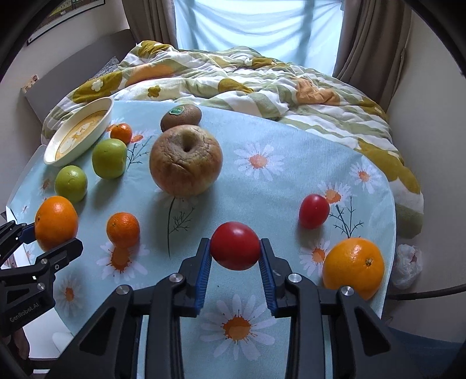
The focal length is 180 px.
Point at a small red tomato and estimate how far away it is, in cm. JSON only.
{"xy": [235, 249], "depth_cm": 9.9}
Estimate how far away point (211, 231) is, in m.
0.171
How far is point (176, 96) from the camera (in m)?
0.633
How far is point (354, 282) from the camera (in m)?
0.100
